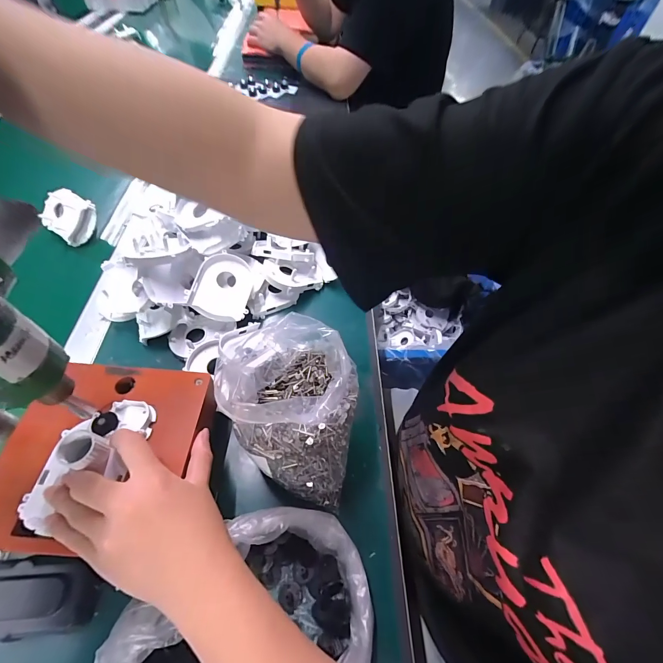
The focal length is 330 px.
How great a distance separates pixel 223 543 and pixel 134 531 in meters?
0.057

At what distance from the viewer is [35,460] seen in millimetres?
267

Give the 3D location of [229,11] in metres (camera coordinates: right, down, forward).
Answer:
(-0.385, -1.202, 1.226)

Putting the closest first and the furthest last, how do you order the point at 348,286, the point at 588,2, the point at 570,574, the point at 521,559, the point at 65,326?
the point at 570,574
the point at 521,559
the point at 348,286
the point at 65,326
the point at 588,2

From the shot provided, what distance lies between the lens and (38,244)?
52.3 centimetres

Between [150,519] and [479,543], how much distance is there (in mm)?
223

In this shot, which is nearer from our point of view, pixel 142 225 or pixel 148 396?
pixel 148 396

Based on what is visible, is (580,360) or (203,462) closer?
(580,360)

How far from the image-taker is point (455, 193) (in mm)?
200

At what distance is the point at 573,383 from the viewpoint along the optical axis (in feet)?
0.602

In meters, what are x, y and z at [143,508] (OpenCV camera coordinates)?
(-0.125, 0.117, 0.216)

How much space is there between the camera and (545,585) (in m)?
0.176

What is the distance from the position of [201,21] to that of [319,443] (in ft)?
5.941

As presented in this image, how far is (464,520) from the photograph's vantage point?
25.3 centimetres

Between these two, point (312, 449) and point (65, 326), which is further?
point (65, 326)

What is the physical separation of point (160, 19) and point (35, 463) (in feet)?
5.547

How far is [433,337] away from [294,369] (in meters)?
0.588

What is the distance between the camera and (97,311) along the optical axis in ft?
1.386

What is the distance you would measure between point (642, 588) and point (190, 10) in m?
1.895

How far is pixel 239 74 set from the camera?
834 mm

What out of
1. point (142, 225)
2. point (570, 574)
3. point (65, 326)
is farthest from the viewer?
point (65, 326)

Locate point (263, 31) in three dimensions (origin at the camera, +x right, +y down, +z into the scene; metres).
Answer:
(-0.177, -0.785, 0.854)

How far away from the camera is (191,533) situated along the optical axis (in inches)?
8.73
